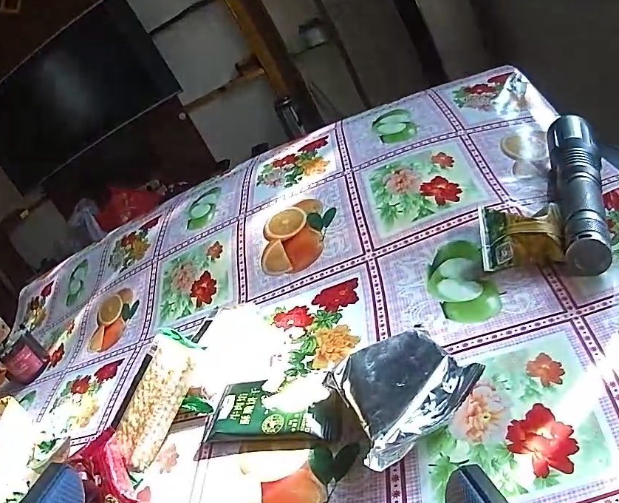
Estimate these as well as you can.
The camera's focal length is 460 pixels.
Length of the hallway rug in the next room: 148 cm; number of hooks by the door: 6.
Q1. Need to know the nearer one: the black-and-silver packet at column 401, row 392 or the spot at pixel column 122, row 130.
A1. The black-and-silver packet at column 401, row 392.

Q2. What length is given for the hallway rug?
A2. 148 cm

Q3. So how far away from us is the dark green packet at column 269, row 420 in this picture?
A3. 10.1 inches.

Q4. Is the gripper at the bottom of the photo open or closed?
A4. The gripper is open, with its two tips far apart.

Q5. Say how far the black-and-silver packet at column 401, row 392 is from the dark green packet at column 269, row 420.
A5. 3.4 inches.

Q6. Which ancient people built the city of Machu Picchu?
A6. The Inca built Machu Picchu.

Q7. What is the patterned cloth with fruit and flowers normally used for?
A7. It is used to cover and protect a table.

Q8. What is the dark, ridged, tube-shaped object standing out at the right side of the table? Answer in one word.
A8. Flashlight

